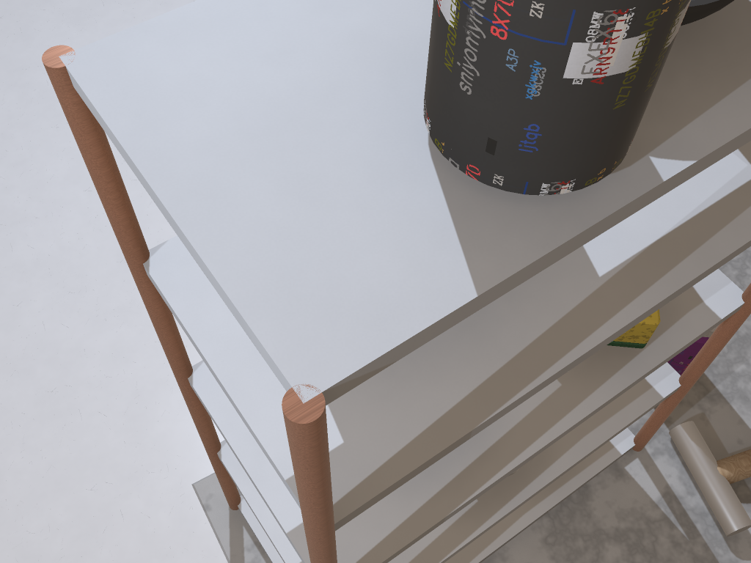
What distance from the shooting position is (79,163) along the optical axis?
193.4 cm

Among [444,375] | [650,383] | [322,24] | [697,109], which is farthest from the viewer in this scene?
[650,383]

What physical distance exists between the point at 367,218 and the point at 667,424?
666 millimetres

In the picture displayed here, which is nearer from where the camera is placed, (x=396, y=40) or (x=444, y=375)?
(x=396, y=40)

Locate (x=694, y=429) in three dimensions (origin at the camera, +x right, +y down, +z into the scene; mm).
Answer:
(319, 148, 819)

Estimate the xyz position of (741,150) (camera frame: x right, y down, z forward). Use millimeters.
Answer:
(217, -78, 487)

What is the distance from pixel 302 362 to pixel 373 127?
0.328 ft

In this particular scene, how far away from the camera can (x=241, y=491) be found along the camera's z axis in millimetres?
650

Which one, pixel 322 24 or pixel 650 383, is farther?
pixel 650 383

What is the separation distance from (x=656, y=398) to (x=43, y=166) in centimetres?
163.6

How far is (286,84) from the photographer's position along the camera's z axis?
0.316m

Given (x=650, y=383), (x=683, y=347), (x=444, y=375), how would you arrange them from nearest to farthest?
(x=444, y=375) < (x=683, y=347) < (x=650, y=383)

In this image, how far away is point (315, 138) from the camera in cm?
30.1

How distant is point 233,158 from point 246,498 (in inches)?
16.37

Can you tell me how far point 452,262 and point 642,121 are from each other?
0.099m

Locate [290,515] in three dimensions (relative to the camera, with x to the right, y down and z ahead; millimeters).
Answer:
(-52, 144, 502)

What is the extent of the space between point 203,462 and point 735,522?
102.5 cm

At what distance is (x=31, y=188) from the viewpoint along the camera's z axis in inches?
74.38

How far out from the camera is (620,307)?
1.398 ft

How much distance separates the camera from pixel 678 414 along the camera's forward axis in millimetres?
855

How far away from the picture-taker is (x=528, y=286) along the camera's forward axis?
0.432m

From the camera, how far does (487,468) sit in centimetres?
52.1

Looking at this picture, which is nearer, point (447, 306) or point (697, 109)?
point (447, 306)
